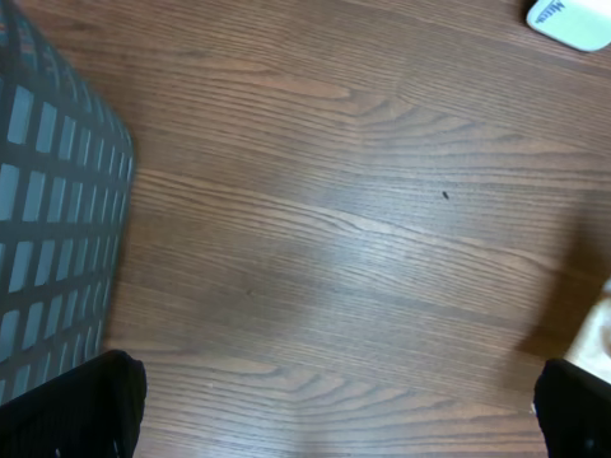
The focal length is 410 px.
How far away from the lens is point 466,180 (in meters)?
0.409

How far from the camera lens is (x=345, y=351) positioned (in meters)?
0.405

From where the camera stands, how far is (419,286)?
0.407 metres

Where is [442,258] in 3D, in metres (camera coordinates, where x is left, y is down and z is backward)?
(-0.138, 0.030, -0.408)

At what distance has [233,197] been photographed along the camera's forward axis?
15.96 inches

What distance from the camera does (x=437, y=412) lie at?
1.332 ft

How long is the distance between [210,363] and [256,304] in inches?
2.78

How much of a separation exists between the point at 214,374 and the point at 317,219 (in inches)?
7.06

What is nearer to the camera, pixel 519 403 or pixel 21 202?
pixel 21 202

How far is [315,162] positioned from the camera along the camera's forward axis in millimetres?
407

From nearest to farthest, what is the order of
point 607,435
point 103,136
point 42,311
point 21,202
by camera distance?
point 607,435 → point 21,202 → point 42,311 → point 103,136

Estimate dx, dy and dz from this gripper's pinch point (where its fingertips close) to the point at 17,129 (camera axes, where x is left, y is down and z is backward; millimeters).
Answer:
(140, -81, -107)

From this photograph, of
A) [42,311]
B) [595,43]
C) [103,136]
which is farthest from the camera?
[595,43]

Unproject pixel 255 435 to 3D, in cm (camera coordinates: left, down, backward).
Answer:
(4.8, 20.0, -40.3)

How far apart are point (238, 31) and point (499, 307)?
379mm

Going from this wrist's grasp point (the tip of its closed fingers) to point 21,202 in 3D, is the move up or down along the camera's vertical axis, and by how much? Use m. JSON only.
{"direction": "up", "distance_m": 0.047}

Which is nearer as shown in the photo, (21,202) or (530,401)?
(21,202)

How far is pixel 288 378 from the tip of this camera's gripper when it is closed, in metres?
0.329

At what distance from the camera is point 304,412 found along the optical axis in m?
0.404

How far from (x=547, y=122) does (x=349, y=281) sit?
266 millimetres

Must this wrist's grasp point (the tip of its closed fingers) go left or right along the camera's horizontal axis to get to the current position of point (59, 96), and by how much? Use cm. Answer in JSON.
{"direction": "left", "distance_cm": 14.0}

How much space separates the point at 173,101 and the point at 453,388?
0.396 metres

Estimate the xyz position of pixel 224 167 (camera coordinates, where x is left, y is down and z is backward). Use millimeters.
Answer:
(77, -59, -406)

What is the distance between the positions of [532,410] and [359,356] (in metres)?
0.191

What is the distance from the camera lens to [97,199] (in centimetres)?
31.9

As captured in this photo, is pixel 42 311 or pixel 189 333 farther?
pixel 189 333

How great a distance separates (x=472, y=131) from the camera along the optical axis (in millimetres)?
410
